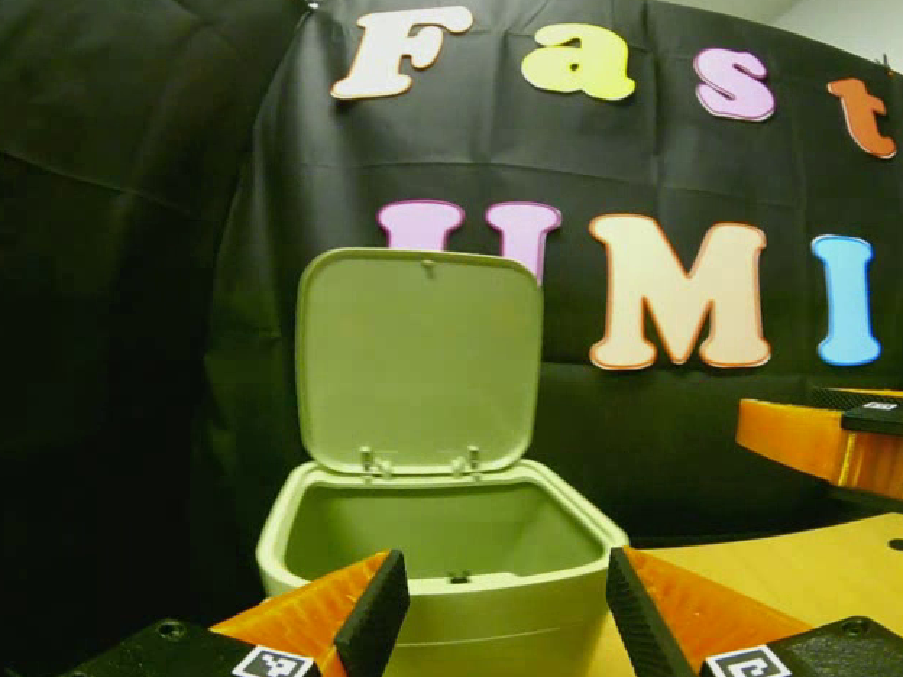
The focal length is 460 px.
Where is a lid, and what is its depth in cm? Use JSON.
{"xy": [414, 316], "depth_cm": 33.9}
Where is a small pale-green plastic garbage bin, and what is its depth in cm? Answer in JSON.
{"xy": [420, 486], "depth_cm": 34.4}
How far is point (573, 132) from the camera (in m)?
0.766
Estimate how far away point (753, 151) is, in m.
0.749
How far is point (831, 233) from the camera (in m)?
0.731
